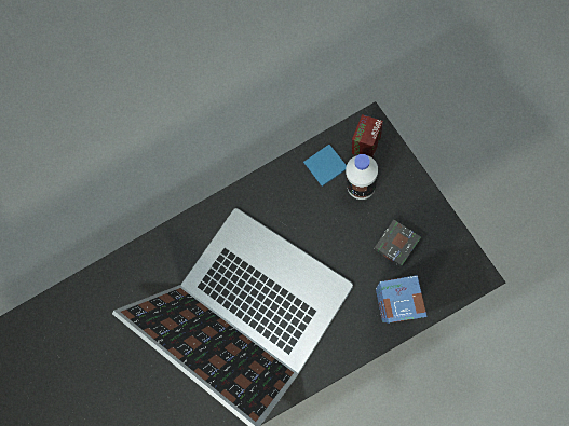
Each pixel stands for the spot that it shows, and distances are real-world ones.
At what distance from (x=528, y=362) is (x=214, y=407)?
53.30 inches

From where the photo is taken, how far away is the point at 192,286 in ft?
3.163

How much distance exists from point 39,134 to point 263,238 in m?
1.957

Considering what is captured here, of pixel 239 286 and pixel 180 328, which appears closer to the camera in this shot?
pixel 180 328

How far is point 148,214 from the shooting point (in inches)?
81.62

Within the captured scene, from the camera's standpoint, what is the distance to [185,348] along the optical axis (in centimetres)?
77.4

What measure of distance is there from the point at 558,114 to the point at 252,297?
1.750 meters

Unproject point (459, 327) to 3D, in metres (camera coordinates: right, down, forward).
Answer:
(0.734, 0.480, 1.695)

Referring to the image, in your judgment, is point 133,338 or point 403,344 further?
point 403,344

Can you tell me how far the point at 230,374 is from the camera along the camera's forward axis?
76.9cm

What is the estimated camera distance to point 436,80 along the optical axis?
6.522ft

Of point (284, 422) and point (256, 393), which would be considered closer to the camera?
point (256, 393)

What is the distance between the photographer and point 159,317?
0.822 meters

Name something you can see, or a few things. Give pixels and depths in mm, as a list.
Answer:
- laptop [243, 316]: 926 mm
- box [397, 243]: 890 mm

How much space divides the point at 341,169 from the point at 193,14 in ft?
6.052

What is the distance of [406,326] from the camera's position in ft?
2.862

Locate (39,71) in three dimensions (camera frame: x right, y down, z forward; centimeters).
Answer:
(-144.7, -83.6, 242.9)

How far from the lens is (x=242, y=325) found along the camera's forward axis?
0.922m
